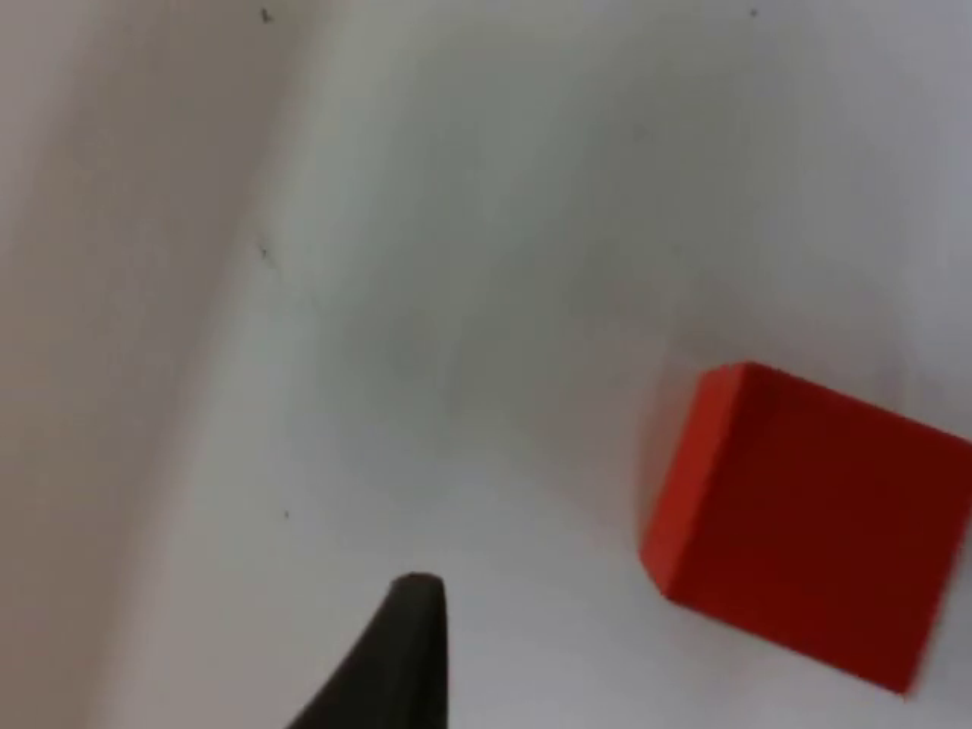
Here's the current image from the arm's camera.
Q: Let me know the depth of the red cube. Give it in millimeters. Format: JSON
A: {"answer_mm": 169}
